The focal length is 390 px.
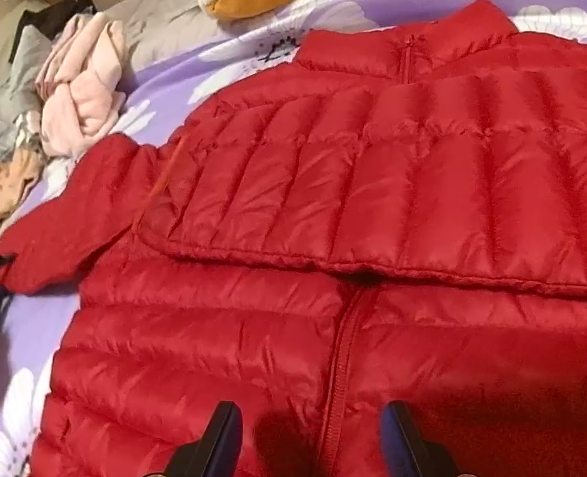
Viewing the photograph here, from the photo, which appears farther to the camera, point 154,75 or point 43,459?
point 154,75

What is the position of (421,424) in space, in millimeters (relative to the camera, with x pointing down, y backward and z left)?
(58, -106, -41)

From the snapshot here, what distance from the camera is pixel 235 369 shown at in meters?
0.150

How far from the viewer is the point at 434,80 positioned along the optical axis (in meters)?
0.226

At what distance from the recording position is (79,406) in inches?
7.35

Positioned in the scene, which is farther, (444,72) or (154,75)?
(154,75)

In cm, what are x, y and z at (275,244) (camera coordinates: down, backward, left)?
(0.2, -17.5, 0.8)

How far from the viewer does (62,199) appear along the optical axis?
334 millimetres

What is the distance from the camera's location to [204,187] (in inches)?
8.62

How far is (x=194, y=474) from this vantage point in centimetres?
7.4

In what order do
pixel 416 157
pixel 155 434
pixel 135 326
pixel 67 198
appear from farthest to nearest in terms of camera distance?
pixel 67 198
pixel 135 326
pixel 416 157
pixel 155 434

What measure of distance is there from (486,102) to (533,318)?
0.116 meters

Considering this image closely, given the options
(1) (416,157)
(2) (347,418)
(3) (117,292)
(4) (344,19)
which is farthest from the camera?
(4) (344,19)

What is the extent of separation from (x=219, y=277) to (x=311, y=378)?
3.09 inches

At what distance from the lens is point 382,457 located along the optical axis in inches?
4.10

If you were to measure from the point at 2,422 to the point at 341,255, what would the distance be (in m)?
0.354

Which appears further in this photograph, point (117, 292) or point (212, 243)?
point (117, 292)

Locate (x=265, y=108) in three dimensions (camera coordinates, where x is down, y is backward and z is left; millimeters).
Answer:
(-94, -266, 21)

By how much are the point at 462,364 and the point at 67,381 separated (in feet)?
0.742

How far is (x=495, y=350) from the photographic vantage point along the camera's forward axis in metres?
0.110

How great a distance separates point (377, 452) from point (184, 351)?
0.100m

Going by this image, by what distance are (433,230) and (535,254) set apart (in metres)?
0.039

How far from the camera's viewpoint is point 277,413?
131 millimetres
